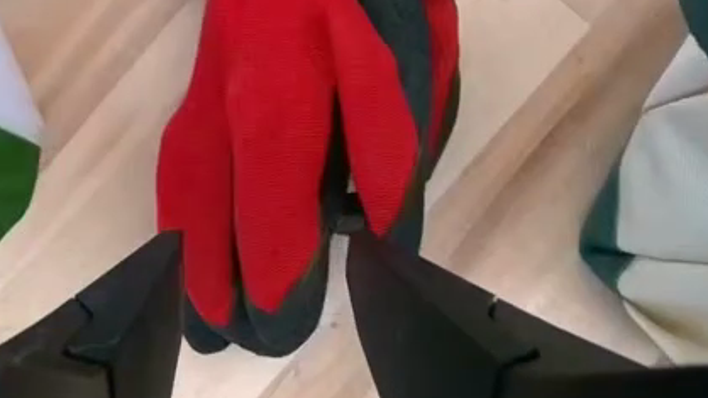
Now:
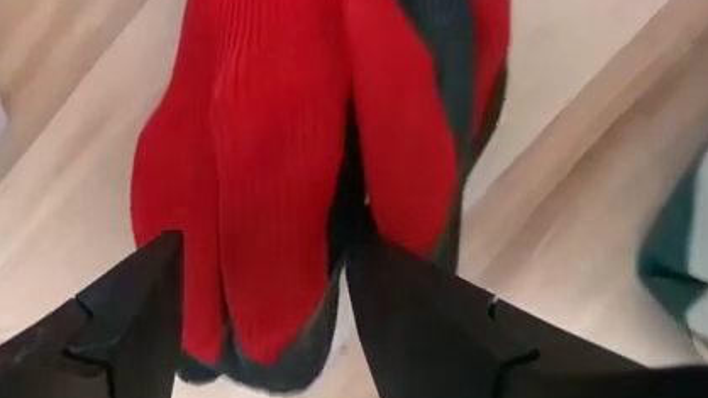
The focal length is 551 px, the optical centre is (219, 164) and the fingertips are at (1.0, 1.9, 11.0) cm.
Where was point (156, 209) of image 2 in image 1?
[176, 196]
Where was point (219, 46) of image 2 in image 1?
[230, 60]
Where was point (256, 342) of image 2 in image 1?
[264, 291]
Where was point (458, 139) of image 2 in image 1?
[420, 132]
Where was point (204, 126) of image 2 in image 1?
[220, 121]
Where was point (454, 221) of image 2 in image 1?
[420, 189]
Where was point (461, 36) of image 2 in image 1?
[421, 50]
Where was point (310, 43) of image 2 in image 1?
[304, 53]
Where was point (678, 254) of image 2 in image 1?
[609, 234]
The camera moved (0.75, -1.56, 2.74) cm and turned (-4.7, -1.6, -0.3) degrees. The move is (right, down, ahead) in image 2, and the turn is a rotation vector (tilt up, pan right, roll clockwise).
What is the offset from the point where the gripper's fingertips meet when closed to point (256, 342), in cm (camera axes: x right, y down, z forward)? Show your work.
In image 1: (264, 291)
Lens distortion: small
Without the rotation = (264, 291) rotated by (4.7, 1.6, 0.3) degrees = (278, 245)
Shift in y = 245 − 342 = -97 px
Pixels from centre = 245 − 164 = 81 px
Depth = (focal length × move down − pixels from centre × move ahead) ÷ shift = (551 × (-1.56) − 81 × 2.74) ÷ (-97) = (-859.56 − 221.94) ÷ (-97) = -1081.5 ÷ (-97) = 11.1 cm
Right of the camera = (x − centre x) × depth ÷ focal length = (256 − 219) × 11.1 ÷ 551 = 0.7 cm
Down from the camera = (y − centre y) × depth ÷ focal length = (342 − 164) × 11.1 ÷ 551 = 3.6 cm
From the fingertips = (right, down, depth) − fingertips = (0.7, 3.6, 11.1) − (1.0, 1.9, 11.0) = (-0.3, 1.7, 0.1) cm
Between the fingers? maybe
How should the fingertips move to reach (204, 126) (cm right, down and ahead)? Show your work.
In image 1: (220, 121)
Lens distortion: small
Without the rotation = (220, 121) rotated by (4.7, 1.6, 0.3) degrees = (236, 75)
Shift in y = 75 − 126 = -51 px
Pixels from centre = 75 − 164 = -89 px
Depth = (focal length × move down − pixels from centre × move ahead) ÷ shift = (551 × (-1.56) − (-89) × 2.74) ÷ (-51) = (-859.56 − (-243.86)) ÷ (-51) = -615.7 ÷ (-51) = 12.1 cm
Right of the camera = (x − centre x) × depth ÷ focal length = (204 − 219) × 12.1 ÷ 551 = -0.3 cm
Down from the camera = (y − centre y) × depth ÷ focal length = (126 − 164) × 12.1 ÷ 551 = -0.8 cm
From the fingertips = (right, down, depth) − fingertips = (-0.3, -0.8, 12.1) − (1.0, 1.9, 11.0) = (-1.3, -2.7, 1.1) cm
Between the fingers? no
